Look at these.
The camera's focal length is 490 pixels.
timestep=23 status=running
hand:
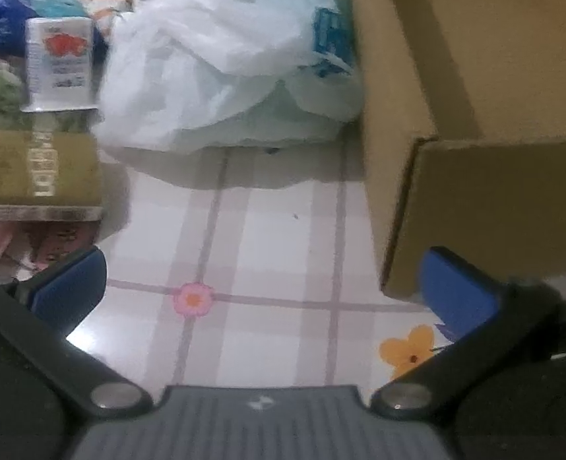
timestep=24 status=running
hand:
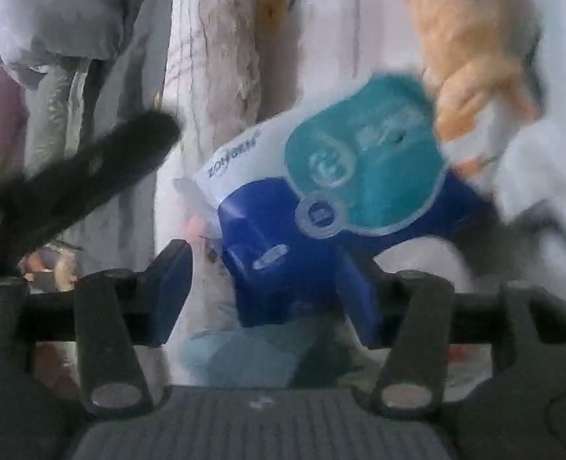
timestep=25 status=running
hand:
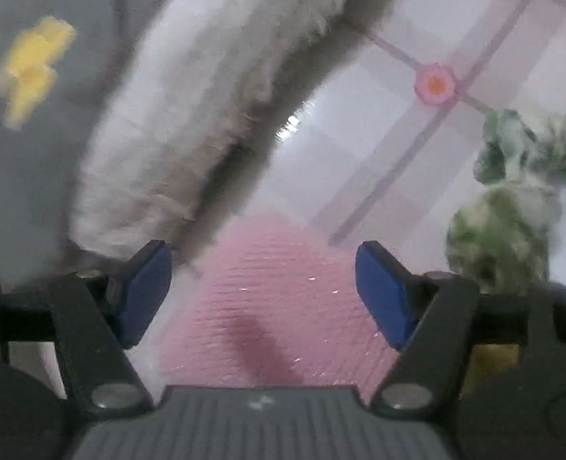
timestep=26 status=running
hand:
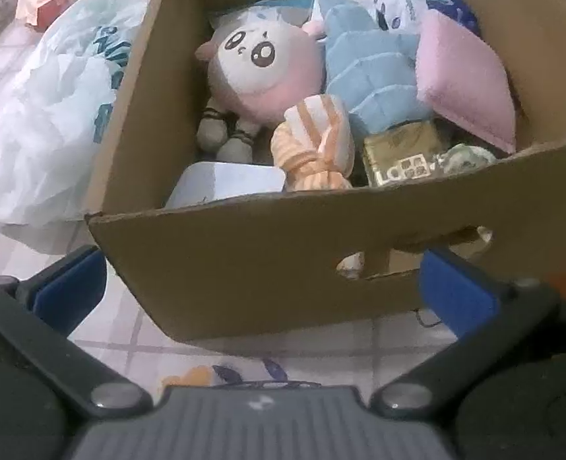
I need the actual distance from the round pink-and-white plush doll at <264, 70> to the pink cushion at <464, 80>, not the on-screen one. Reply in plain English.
Just about 6 inches.
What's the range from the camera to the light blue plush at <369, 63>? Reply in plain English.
12 inches from the camera.
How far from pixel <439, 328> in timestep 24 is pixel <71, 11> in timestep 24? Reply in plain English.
That's roughly 24 inches.
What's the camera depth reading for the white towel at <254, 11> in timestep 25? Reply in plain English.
Close to 9 inches.
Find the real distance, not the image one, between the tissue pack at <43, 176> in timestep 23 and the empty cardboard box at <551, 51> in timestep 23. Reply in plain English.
They're about 15 inches apart.
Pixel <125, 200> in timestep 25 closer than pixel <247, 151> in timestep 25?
yes
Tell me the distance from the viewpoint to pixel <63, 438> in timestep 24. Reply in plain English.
2 inches from the camera.
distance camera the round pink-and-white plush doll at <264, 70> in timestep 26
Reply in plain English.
Its depth is about 14 inches.
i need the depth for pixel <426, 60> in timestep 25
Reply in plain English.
9 inches or so.
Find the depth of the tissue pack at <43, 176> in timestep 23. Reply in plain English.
Roughly 11 inches from the viewpoint.
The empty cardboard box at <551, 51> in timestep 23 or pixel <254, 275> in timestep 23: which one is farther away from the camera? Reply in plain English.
Probably the empty cardboard box at <551, 51> in timestep 23.
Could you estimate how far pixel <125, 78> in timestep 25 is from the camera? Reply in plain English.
I'd estimate 10 inches.
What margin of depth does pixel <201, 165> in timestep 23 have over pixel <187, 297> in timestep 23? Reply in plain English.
2 inches behind.
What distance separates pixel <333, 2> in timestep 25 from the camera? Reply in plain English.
Approximately 9 inches.
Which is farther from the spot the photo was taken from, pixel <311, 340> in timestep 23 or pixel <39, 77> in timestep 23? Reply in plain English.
Pixel <39, 77> in timestep 23 is further away.
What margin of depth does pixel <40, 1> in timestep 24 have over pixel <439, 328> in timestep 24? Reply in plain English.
Roughly 17 inches farther from the camera.
